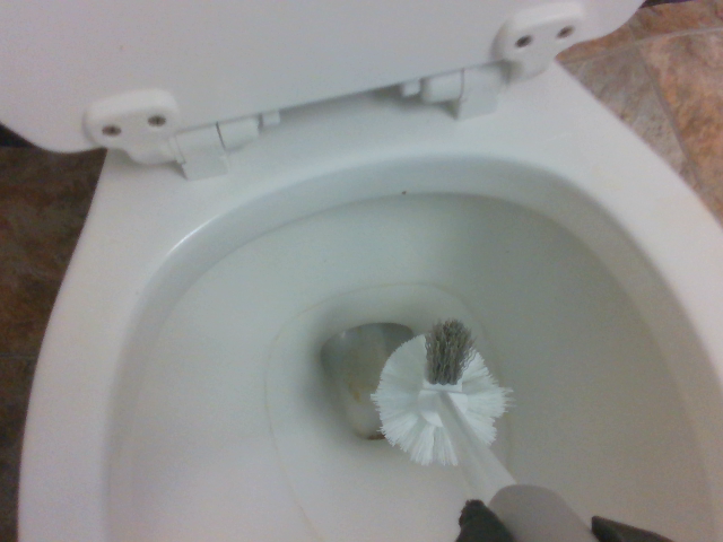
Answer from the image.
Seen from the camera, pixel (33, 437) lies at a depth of 287mm.
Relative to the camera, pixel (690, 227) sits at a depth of 336mm.
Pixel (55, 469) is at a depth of 284mm.
